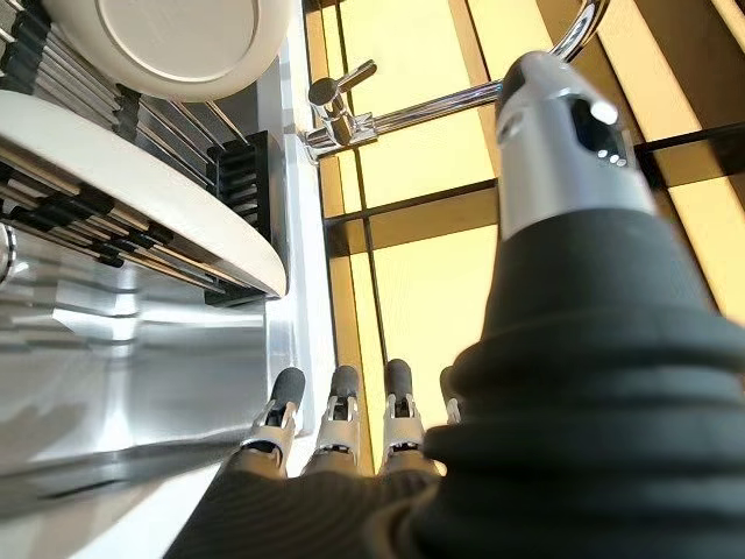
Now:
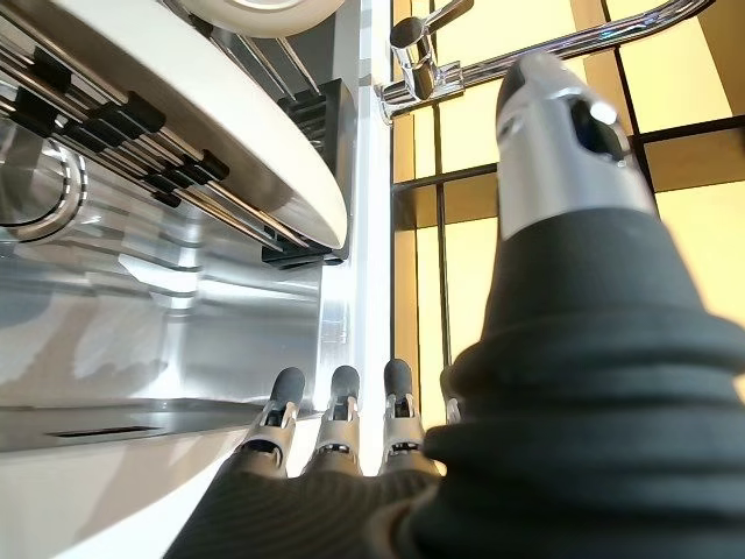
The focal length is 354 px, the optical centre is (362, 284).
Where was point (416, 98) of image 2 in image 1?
[336, 143]
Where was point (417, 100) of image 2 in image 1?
[338, 145]
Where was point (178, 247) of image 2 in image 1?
[113, 295]
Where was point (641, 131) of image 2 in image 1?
hidden
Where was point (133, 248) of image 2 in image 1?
[67, 302]
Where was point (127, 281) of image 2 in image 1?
[63, 334]
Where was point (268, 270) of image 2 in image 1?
[211, 310]
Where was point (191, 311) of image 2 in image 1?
[134, 357]
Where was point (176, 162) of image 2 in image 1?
[121, 233]
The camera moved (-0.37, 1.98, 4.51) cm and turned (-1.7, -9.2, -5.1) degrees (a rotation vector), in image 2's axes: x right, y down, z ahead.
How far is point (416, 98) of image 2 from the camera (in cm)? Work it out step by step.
Match in image 1: (336, 143)
Lens distortion: small
Corrected for the turn = (336, 143) rotated by (1.7, 9.2, 5.1) degrees = (406, 131)
Parallax in y = 131 - 98 = 33 px
Pixels from centre = 131 - 284 = -153 px
Depth = (focal length * move down - pixels from centre * move ahead) / parallax = (354 * 1.98 - (-153) * 4.51) / 33 = (700.92 - (-690.03)) / 33 = 1390.95 / 33 = 42.1 cm
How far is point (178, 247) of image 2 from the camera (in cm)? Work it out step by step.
Match in image 1: (113, 295)
Lens distortion: small
Corrected for the turn = (113, 295) rotated by (1.7, 9.2, 5.1) degrees = (190, 266)
Parallax in y = 266 - 247 = 19 px
Pixels from centre = 266 - 284 = -18 px
Depth = (focal length * move down - pixels from centre * move ahead) / parallax = (354 * 1.98 - (-18) * 4.51) / 19 = (700.92 - (-81.18)) / 19 = 782.1 / 19 = 41.2 cm
